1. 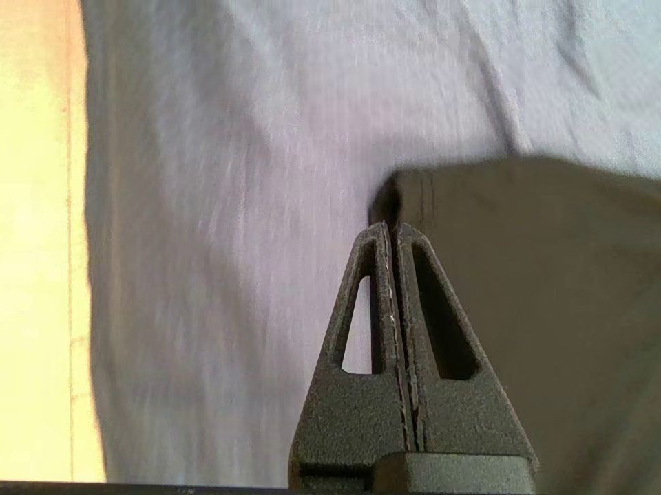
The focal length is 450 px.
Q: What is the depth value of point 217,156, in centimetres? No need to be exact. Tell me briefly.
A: I'd estimate 20 centimetres.
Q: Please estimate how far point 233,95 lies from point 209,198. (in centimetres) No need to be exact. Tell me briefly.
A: Somewhere around 5 centimetres.
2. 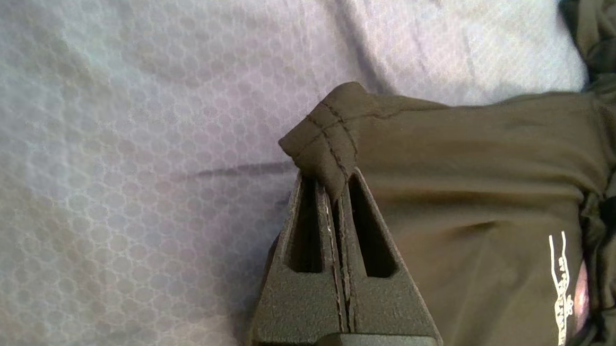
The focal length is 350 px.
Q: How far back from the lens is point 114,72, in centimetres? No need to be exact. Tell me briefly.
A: It's 14 centimetres away.
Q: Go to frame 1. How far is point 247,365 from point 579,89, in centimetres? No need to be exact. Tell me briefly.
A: ~27 centimetres
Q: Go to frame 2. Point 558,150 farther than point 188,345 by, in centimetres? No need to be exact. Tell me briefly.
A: The gap is 18 centimetres.
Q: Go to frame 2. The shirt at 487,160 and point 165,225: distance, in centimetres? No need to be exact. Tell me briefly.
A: ~24 centimetres
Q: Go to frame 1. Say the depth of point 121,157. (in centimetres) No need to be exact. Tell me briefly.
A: 20 centimetres, roughly.
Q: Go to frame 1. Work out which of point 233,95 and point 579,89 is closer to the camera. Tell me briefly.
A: Closer: point 233,95
